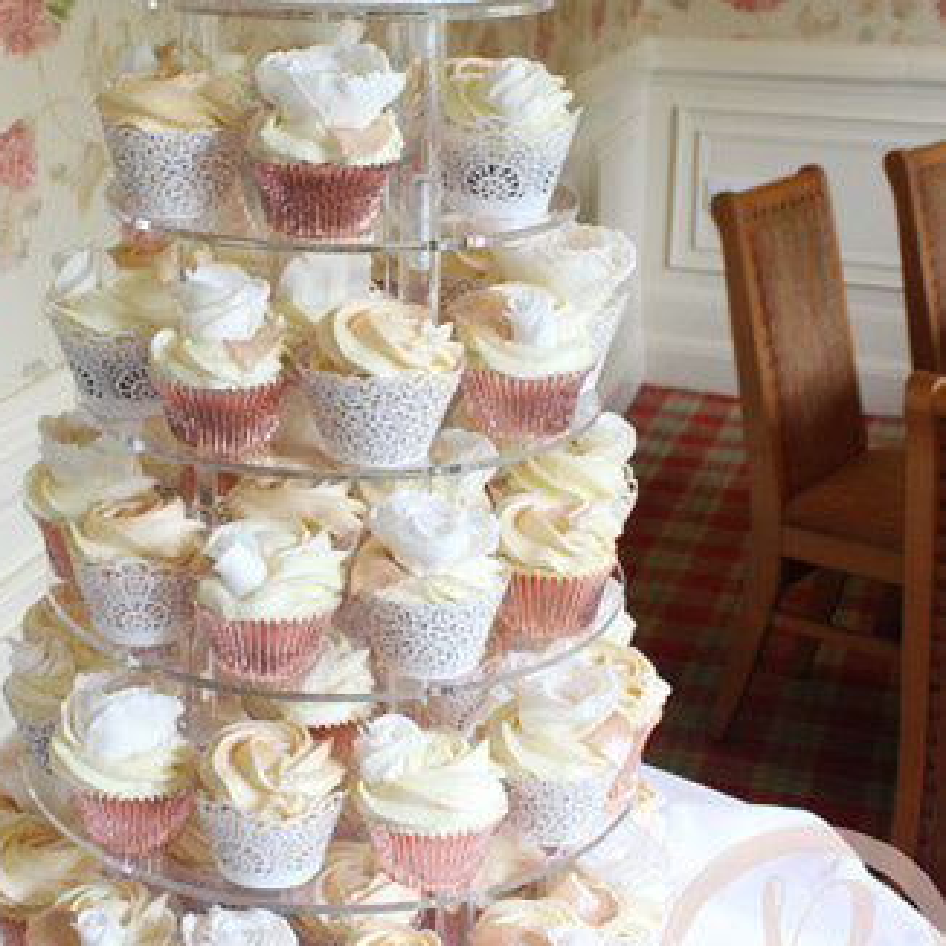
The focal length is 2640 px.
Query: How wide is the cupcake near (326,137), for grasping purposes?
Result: 6.8 cm
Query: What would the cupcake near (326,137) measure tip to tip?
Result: 9.6 cm
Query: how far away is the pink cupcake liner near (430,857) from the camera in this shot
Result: 118.4 cm
